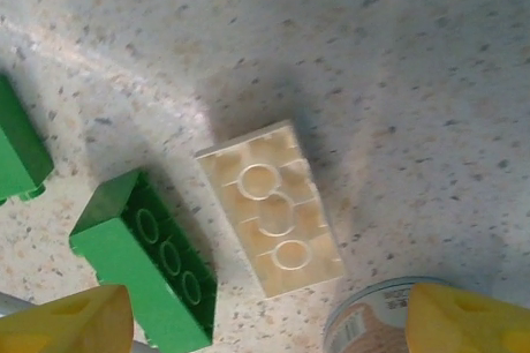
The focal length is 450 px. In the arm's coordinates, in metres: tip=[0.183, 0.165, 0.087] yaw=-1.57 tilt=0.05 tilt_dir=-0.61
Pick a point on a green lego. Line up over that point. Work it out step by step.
Green lego: pixel (128, 235)
Going straight down, the gripper lands at: (261, 176)
Error right in the image ≈ -0.043 m
Error up in the image ≈ -0.016 m
Image right, in the arm's axes = (cos(yaw), sin(yaw)) = (cos(-1.57), sin(-1.57)) = (0.001, -1.000)
Image up, in the arm's axes = (-sin(yaw), cos(yaw)) = (1.000, 0.001)
Move = error right * image right + error up * image up = -0.043 * (0.001, -1.000) + (-0.016) * (1.000, 0.001) = (-0.016, 0.043) m
New position = tip + move = (0.183, 0.165) + (-0.016, 0.043) = (0.167, 0.208) m
Length of the move = sqrt((-0.016)^2 + 0.043^2) = 0.046 m
Lined up before the move (within 0.02 m)? 0.046 >= 0.02, so no
